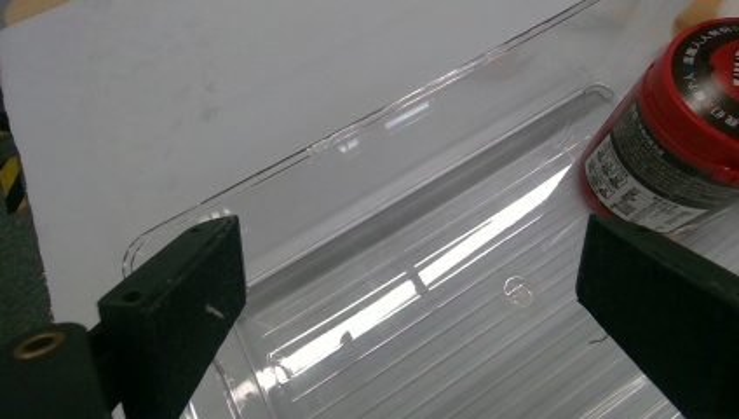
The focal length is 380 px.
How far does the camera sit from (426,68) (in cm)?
24.9

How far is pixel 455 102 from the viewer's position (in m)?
0.235

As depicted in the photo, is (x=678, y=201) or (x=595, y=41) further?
(x=595, y=41)

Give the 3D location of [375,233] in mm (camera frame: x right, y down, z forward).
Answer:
(3, 12, 202)

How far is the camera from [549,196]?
0.662 ft

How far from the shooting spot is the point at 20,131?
25.7cm

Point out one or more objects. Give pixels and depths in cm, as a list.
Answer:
- jar [680,123]: 13.2 cm

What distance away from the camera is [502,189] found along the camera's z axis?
20.6 centimetres

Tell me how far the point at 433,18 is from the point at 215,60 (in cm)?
15.8

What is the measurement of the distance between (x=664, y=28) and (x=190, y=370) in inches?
12.76

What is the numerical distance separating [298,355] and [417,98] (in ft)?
0.539

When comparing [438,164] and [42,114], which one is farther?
[42,114]

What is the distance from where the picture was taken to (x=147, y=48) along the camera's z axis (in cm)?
28.0

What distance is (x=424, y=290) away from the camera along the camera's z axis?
187 millimetres

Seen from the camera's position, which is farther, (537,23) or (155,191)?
(537,23)

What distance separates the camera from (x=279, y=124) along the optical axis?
240 mm

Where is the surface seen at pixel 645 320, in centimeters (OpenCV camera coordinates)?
(5.5, 2.2, 7.4)

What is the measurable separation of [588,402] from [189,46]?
1.071ft
